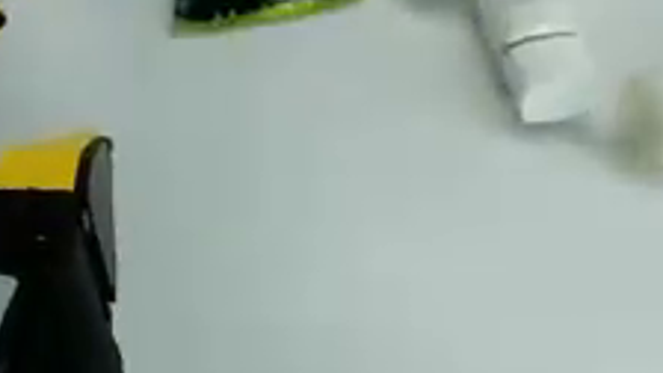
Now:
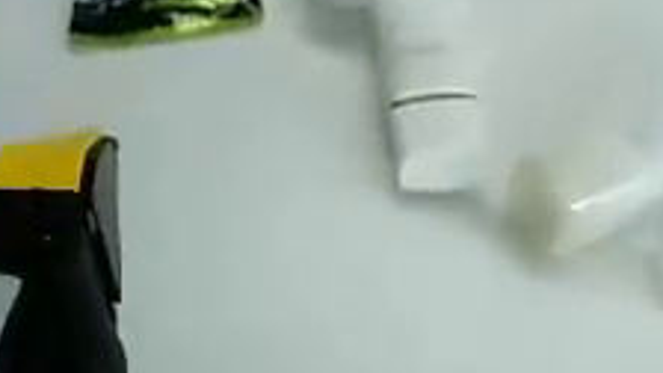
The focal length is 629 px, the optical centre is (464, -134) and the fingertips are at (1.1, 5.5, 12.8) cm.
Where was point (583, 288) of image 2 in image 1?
out of view
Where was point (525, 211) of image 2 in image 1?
[636, 126]
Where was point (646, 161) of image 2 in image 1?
out of view
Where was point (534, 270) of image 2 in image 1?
[645, 179]
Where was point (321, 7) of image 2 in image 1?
out of view
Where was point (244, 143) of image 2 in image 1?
[362, 98]
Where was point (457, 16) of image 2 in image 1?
out of view
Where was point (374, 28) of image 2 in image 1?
out of view
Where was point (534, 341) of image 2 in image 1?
[658, 240]
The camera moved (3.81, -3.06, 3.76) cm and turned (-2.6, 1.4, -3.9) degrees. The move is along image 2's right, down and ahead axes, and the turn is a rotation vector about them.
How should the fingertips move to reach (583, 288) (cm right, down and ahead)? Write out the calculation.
Same point in image 1: out of view, so can't triangulate
Depth by eye ≈ 21.0 cm
Right of the camera ≈ 4.8 cm
Down from the camera ≈ 17.1 cm
Offset = (right, down, depth) − fingertips = (4.8, 17.1, 21.0) − (1.1, 5.5, 12.8) = (3.7, 11.6, 8.2) cm
Between the fingers? no
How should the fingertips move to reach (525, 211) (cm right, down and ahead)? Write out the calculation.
Same point in image 1: (636, 126)
Lens distortion: too large to triangulate
Depth by eye ≈ 23.5 cm
Right of the camera ≈ 2.6 cm
Down from the camera ≈ 14.5 cm
Offset = (right, down, depth) − fingertips = (2.6, 14.5, 23.5) − (1.1, 5.5, 12.8) = (1.5, 9.0, 10.7) cm
Between the fingers? no
